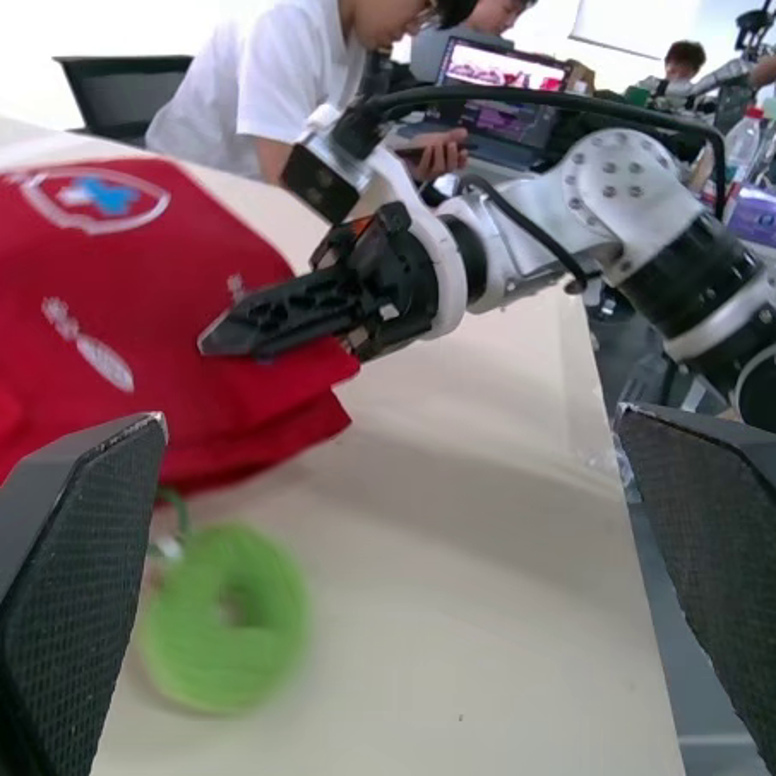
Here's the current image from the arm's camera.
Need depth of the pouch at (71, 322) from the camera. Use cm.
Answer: approx. 28.4 cm
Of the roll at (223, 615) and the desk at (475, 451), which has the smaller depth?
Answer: the roll
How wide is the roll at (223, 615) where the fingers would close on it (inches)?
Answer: approx. 2.2 in
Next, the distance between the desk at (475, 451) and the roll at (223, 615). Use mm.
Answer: approx. 177 mm
